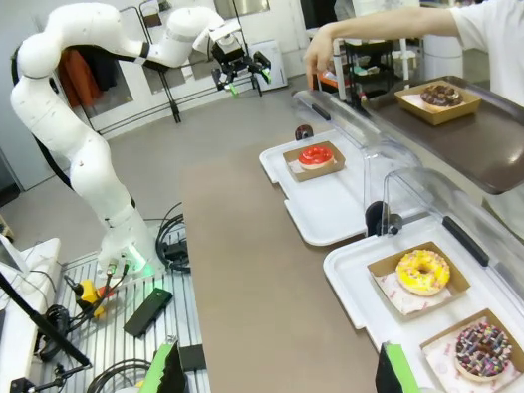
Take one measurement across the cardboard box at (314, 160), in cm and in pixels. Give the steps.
Physical span: about 14.7 cm
Endpoints: (288, 168), (340, 153)
Apparent span = sqrt((340 - 288)^2 + (168 - 153)^2) = 54 px
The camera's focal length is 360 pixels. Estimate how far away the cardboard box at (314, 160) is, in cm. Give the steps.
Distance from the camera = focal length * physical span / apparent span = 360 * 14.7 / 54 = 98.0 cm
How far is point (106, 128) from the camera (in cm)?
402.7
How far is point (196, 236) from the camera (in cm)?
85.8
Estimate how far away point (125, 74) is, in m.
3.698
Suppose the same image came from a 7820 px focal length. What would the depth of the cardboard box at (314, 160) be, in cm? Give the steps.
Distance from the camera = focal length * physical span / apparent span = 7820 * 14.7 / 54 = 2128.8 cm
